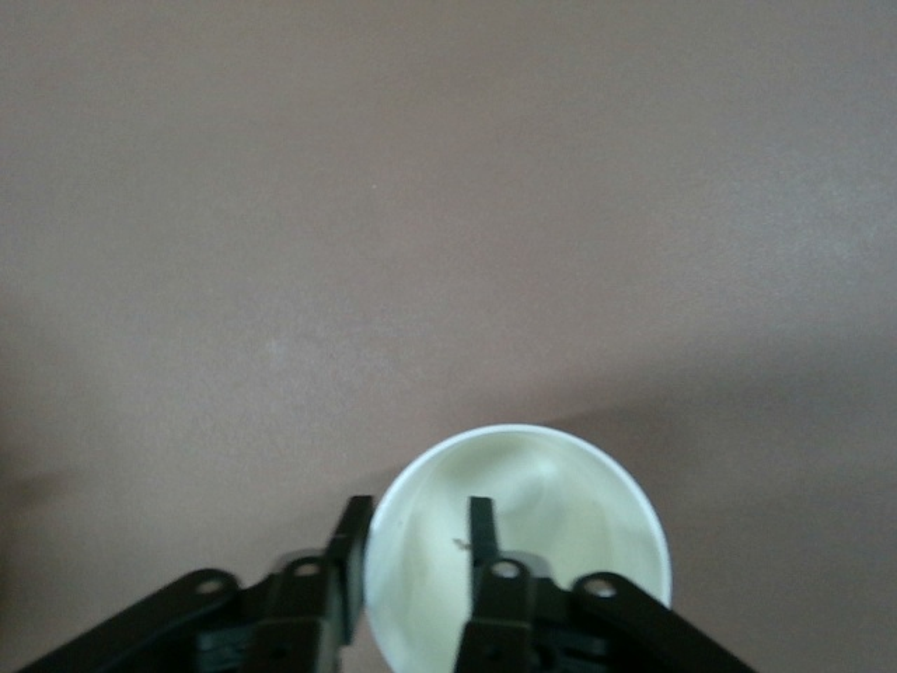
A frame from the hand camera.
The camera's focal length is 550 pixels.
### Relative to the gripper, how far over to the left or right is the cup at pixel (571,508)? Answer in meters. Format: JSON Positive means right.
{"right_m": 0.051}

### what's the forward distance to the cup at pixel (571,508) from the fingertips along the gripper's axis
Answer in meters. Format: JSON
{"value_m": 0.025}

